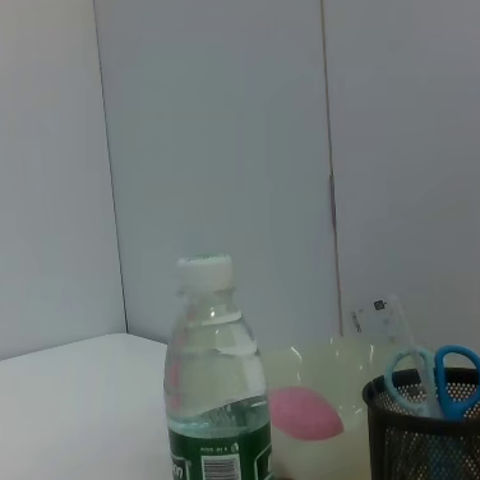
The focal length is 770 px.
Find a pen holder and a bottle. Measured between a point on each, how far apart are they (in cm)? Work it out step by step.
Pen holder: at (447, 470), depth ≈ 37.3 cm
Bottle: at (218, 419), depth ≈ 42.5 cm
Difference in the image plane ≈ 10.5 cm
Depth difference = 42.5 - 37.3 = 5.2 cm
Straight-line distance = √(difference in the image plane² + depth difference²) = √(10.5² + 5.2²) = 11.7 cm
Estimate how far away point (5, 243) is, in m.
0.93
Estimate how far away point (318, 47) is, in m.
0.67
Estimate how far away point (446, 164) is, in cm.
58.2
